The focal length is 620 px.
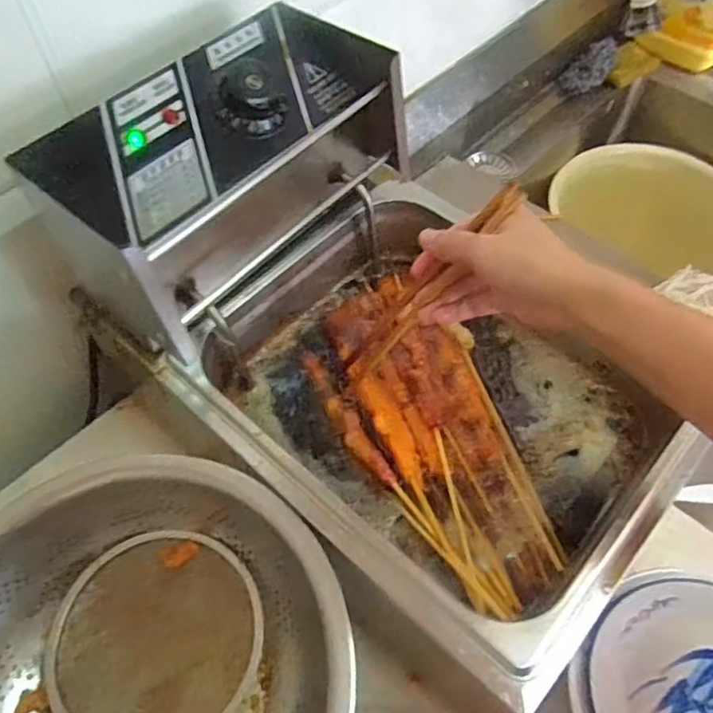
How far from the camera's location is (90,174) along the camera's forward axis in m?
0.405

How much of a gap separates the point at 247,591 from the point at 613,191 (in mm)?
950

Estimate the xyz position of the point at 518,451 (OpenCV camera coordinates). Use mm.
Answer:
(125, 74, 482)

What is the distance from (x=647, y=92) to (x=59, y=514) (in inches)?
41.43

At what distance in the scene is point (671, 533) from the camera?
0.551 meters

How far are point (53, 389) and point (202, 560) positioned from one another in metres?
0.263

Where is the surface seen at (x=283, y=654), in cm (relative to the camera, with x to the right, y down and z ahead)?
(-4.9, 20.2, 42.3)

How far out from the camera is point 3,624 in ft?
1.371

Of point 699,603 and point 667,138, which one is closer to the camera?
point 699,603

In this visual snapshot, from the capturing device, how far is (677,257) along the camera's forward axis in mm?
1063

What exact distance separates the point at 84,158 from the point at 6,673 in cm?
34.6

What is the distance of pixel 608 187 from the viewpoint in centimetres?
108.7

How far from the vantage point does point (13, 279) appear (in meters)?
0.515

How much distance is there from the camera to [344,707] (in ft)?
1.129

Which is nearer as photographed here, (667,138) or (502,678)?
(502,678)

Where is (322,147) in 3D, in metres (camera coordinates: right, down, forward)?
(-0.029, -0.181, 0.539)

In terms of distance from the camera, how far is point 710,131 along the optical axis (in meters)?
1.011

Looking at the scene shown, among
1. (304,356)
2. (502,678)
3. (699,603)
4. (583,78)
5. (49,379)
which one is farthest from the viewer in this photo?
(583,78)

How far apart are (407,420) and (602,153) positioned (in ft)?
2.618

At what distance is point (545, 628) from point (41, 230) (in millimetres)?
480

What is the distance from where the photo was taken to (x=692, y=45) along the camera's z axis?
0.976m

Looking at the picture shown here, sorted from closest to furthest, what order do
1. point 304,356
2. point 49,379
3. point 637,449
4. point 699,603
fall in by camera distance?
point 699,603
point 637,449
point 304,356
point 49,379

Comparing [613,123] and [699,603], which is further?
[613,123]
